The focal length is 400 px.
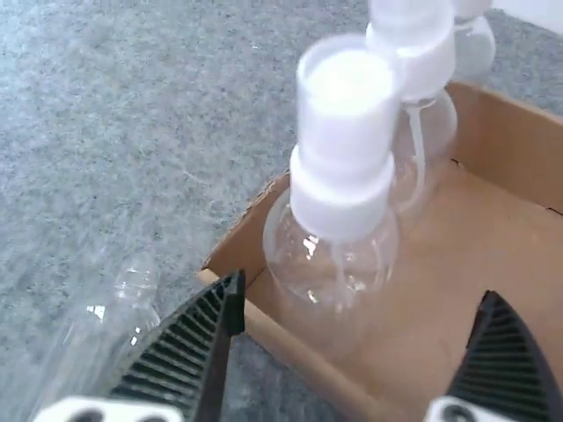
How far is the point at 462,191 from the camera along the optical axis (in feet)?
0.735

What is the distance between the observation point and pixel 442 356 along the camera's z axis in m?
0.181

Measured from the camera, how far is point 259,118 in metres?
0.260

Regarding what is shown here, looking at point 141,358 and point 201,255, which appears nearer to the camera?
point 141,358

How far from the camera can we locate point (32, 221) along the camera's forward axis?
223mm

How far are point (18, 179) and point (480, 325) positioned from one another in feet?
0.841

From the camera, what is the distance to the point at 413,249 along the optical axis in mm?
208

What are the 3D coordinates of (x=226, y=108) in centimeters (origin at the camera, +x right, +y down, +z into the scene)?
(-4.3, -6.9, 26.5)

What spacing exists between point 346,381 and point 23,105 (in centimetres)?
27.7

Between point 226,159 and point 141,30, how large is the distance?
0.150 meters

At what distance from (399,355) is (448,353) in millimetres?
22

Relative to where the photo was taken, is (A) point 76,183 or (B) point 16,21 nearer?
(A) point 76,183

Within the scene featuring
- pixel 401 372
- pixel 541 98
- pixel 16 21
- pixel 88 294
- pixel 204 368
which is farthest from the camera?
pixel 16 21

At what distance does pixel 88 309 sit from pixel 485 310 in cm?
17.8

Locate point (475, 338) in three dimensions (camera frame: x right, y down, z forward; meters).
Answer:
(0.044, 0.030, 0.095)

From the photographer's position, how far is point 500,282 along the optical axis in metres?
0.198

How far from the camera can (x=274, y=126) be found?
257 millimetres

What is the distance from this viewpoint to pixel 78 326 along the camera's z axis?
192mm

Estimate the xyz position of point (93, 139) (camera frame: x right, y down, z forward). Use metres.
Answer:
(-0.125, -0.046, 0.253)

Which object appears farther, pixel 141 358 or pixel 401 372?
pixel 401 372

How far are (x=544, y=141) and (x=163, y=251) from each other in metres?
0.197

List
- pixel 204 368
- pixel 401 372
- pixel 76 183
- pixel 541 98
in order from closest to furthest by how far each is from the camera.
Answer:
pixel 204 368, pixel 401 372, pixel 76 183, pixel 541 98

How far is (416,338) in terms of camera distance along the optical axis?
18.6cm
